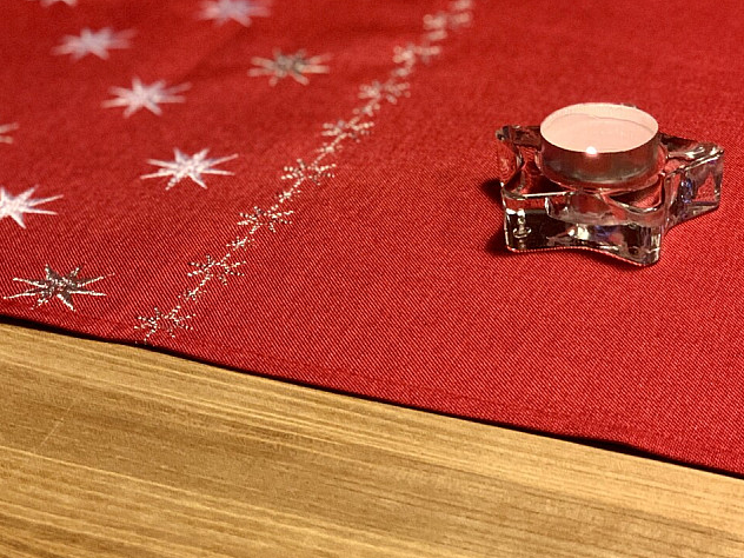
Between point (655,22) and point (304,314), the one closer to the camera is point (304,314).
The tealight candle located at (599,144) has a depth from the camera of 64.9 centimetres.
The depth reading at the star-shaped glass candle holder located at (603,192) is 64.2 centimetres.
